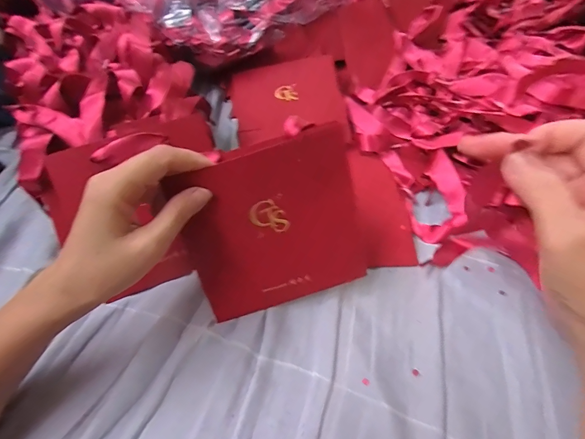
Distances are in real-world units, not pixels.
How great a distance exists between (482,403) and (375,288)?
11.4cm

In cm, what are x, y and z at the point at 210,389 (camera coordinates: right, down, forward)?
(-6.5, 13.3, 25.5)

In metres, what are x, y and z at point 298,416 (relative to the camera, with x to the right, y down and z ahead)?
(0.004, 0.149, 0.252)

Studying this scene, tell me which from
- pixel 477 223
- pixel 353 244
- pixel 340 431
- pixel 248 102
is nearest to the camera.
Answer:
pixel 340 431

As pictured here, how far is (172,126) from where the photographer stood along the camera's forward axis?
0.289 metres

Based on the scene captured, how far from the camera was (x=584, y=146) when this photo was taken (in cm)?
19.4

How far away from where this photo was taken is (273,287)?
0.928 ft

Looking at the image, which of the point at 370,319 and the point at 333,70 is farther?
the point at 333,70

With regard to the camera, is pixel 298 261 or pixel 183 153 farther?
pixel 298 261

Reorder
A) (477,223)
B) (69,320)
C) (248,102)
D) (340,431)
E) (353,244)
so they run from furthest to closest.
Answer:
(248,102) → (477,223) → (353,244) → (340,431) → (69,320)

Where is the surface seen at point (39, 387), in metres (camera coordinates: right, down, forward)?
(-0.200, 0.132, 0.243)

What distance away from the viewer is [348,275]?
29.8 cm

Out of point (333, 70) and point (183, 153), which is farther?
point (333, 70)

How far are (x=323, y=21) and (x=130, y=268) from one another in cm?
42.2

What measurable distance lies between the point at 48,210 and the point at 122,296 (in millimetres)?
110

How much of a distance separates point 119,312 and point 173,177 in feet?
0.484

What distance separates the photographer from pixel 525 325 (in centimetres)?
30.4

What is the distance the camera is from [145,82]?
330 mm

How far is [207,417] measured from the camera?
24.4 centimetres

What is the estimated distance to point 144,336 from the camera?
276 mm

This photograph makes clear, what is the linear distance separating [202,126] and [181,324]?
0.620 ft

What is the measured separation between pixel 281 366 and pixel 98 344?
0.157 metres

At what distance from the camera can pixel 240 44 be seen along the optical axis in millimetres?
430
